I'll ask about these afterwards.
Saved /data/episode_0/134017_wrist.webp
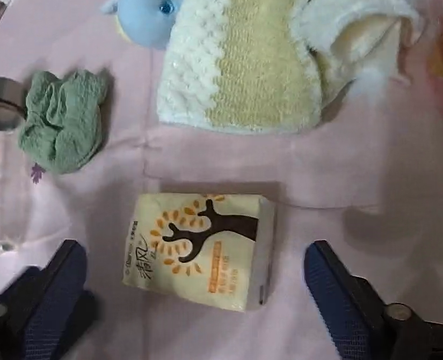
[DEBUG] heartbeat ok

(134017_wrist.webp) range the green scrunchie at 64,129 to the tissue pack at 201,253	15.6 centimetres.
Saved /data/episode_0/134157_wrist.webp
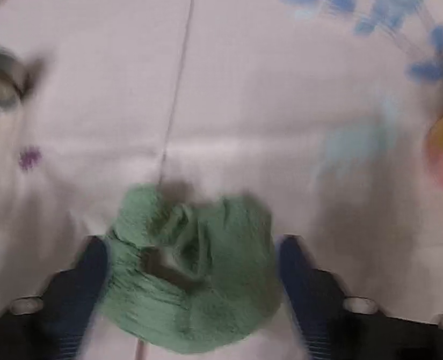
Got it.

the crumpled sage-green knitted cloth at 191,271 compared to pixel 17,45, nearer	The crumpled sage-green knitted cloth at 191,271.
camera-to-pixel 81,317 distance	8.1 centimetres.
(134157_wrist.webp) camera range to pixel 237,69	23.2 centimetres.
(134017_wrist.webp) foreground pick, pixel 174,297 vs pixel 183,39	Pixel 183,39.
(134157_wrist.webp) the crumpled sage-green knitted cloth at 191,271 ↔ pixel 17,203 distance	16.6 centimetres.
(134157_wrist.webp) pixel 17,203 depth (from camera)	22.8 centimetres.
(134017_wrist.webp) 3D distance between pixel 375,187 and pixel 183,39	11.5 centimetres.
